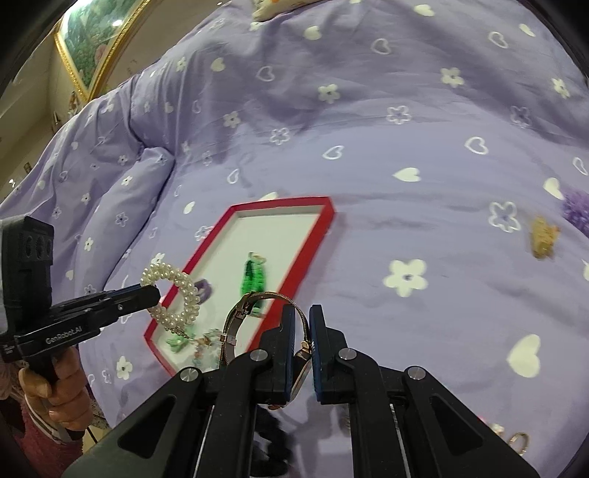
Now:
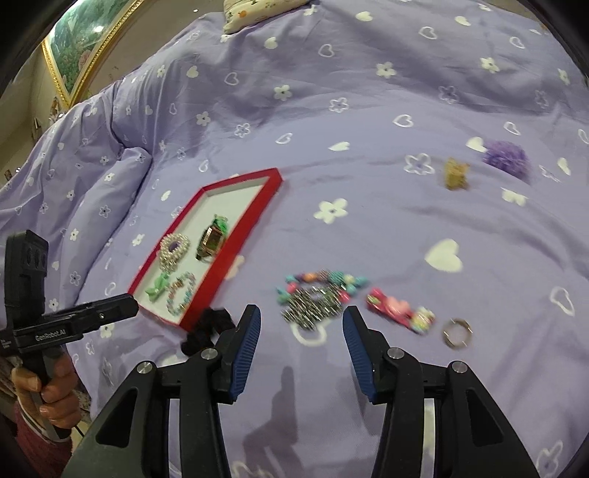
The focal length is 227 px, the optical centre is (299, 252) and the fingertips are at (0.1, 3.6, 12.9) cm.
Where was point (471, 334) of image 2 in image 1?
[528, 442]
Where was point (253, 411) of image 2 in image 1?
out of view
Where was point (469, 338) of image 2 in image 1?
[526, 444]
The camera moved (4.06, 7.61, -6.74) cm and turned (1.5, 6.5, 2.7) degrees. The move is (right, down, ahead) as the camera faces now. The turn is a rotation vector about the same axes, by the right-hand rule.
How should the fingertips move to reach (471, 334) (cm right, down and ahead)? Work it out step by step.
Match in image 1: (528, 442)
Lens distortion: too large to triangulate
Depth ≈ 12.9 cm
Right of the camera ≈ 13.2 cm
Down from the camera ≈ 6.3 cm
From the fingertips = (right, down, depth) - fingertips = (13.2, 6.3, 12.9) - (0.1, 3.6, 12.9) = (13.1, 2.7, 0.0) cm
Between the fingers? no
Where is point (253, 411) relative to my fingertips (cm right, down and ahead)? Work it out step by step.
Match in image 1: out of view, so can't triangulate
Depth ≈ 14.3 cm
Right of the camera ≈ -3.5 cm
Down from the camera ≈ 12.5 cm
From the fingertips = (right, down, depth) - fingertips = (-3.5, 12.5, 14.3) - (0.1, 3.6, 12.9) = (-3.6, 8.9, 1.4) cm
Between the fingers? no
